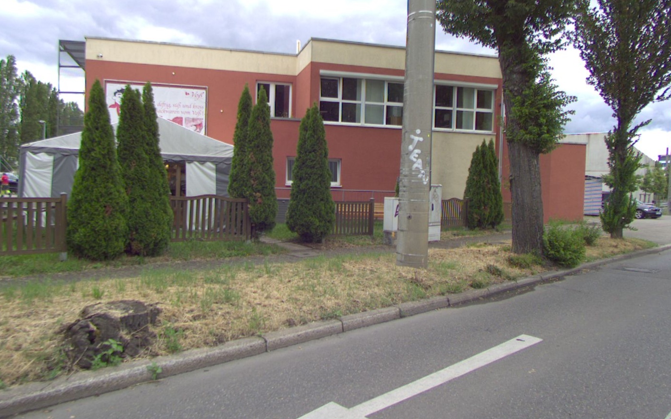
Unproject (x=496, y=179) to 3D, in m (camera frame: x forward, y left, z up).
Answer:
(17.92, -5.76, 1.05)

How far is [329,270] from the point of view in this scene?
24.9 ft

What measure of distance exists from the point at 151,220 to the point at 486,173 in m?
12.6

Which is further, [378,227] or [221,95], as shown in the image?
[221,95]

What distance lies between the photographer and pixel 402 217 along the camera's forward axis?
8.29m

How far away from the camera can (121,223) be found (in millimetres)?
8031

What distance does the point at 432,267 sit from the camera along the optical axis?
28.1ft

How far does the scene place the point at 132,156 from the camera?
853 cm

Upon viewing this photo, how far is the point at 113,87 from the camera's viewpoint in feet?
60.8

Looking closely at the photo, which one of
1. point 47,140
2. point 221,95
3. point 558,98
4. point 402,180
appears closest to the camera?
point 402,180

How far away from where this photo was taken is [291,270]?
754 cm

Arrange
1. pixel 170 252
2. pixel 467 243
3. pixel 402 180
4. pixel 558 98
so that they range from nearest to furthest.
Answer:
1. pixel 402 180
2. pixel 170 252
3. pixel 558 98
4. pixel 467 243

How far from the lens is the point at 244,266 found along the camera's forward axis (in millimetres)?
7449

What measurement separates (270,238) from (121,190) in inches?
179

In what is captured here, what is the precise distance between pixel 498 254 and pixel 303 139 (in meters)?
5.04

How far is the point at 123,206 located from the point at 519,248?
337 inches

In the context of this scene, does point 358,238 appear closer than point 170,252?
No

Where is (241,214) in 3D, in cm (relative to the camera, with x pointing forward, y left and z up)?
(1041, 209, -11)

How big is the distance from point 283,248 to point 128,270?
3.72 m

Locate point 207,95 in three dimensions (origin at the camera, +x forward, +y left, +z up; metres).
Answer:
(19.69, 5.44, 4.63)

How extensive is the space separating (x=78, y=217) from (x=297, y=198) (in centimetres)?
518

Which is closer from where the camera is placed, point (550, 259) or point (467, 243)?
point (550, 259)

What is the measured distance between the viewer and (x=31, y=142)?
10.8 meters
